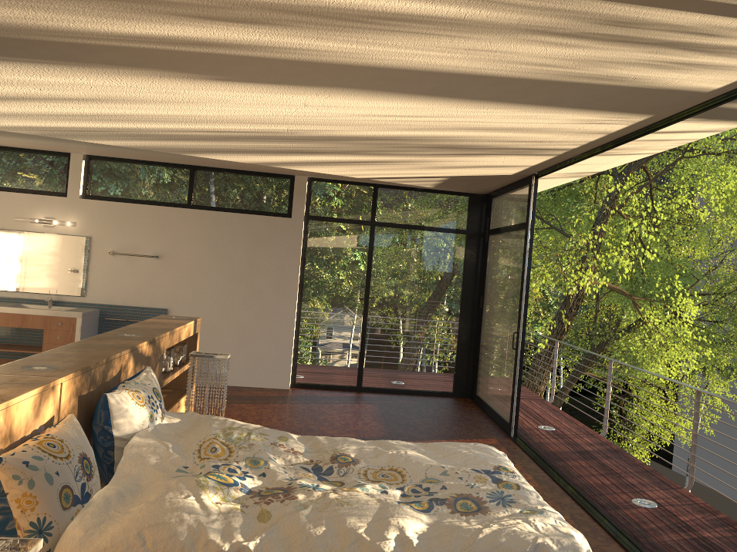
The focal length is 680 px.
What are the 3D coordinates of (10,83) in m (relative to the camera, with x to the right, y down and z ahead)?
(-1.21, -0.65, 2.40)

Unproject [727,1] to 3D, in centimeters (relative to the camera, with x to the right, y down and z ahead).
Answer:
(104, -80, 190)

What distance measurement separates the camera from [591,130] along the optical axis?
4022 millimetres

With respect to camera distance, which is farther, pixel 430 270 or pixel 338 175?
pixel 430 270

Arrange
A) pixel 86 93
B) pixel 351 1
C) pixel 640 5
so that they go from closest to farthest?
pixel 351 1, pixel 640 5, pixel 86 93

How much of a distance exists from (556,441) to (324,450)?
12.0ft

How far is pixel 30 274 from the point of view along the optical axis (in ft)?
25.6

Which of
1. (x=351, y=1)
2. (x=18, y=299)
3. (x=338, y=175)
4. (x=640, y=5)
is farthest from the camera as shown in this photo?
(x=18, y=299)

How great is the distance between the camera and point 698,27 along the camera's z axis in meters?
2.12

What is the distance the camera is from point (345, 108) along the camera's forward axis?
120 inches

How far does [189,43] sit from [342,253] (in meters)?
6.08

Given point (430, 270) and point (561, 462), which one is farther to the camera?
point (430, 270)

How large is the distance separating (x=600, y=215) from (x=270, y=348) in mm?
7293

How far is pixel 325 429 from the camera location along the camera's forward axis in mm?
6207

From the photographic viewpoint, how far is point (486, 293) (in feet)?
25.7

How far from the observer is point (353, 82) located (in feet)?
8.54

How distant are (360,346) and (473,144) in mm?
4278

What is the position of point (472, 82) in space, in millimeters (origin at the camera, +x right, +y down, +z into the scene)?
(417, -777, 2693)

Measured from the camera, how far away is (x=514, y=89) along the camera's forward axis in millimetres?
2848

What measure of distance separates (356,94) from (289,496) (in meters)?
1.60

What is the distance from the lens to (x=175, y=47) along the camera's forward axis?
6.87 ft

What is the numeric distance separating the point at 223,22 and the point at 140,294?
21.1 ft

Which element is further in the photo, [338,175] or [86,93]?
[338,175]
